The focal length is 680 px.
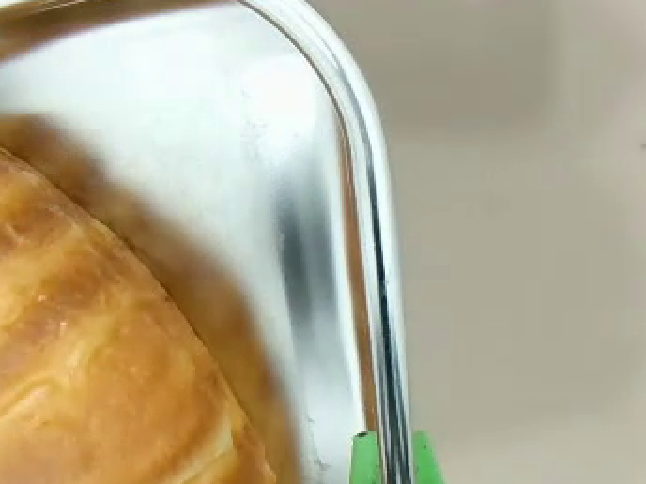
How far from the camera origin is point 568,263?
1.010ft

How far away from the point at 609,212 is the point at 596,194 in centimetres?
1.1

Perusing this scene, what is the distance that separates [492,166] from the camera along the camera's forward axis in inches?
11.70

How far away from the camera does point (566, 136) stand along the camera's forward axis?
0.287 meters

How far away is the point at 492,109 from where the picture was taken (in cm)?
28.8

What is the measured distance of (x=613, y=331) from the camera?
317 millimetres

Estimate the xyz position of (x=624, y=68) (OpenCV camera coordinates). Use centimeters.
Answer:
(12.8, -7.8, 27.1)

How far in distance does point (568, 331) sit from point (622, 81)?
0.411 feet

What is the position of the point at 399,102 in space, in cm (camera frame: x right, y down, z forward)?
(3.2, -6.1, 29.4)

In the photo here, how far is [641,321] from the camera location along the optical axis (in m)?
0.313

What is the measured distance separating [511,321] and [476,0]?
0.503 ft

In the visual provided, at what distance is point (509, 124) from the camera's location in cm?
28.9

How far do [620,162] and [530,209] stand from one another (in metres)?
0.047

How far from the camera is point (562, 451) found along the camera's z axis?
34.8 cm

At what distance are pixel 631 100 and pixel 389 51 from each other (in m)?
0.108

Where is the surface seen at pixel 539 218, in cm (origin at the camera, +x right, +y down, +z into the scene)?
(9.8, -1.2, 30.2)

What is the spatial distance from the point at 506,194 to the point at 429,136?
0.144ft

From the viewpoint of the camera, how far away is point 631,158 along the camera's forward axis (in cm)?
28.5
